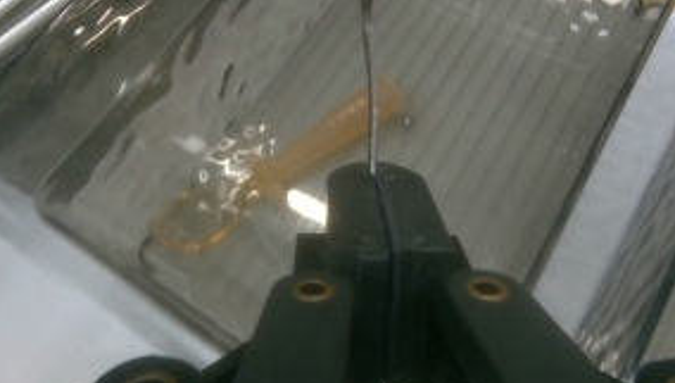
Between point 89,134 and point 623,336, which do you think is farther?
point 89,134

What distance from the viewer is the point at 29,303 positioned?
239 millimetres

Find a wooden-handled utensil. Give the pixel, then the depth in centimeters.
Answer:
(298, 167), 24.0 centimeters

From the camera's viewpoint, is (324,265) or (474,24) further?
(474,24)

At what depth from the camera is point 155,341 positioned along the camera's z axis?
0.748ft

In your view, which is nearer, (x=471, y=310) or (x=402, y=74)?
(x=471, y=310)

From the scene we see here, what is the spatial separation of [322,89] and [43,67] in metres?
0.128

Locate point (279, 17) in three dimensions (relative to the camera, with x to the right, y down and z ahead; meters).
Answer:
(-0.029, -0.086, 0.251)

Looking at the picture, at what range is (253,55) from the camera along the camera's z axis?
0.247 meters

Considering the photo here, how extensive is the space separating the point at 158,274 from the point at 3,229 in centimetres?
8.9

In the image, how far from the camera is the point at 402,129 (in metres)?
0.255

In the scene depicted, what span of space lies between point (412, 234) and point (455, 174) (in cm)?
16.6

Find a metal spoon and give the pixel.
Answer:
[369, 36]

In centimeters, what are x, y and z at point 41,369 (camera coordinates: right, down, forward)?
(-13.1, 7.9, 22.7)

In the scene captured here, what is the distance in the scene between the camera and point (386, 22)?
0.920 ft

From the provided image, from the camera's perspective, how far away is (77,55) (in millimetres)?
220

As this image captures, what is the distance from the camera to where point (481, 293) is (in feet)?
0.239

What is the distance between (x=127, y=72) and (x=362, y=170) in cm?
17.5

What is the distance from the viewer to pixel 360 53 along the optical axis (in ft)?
0.899
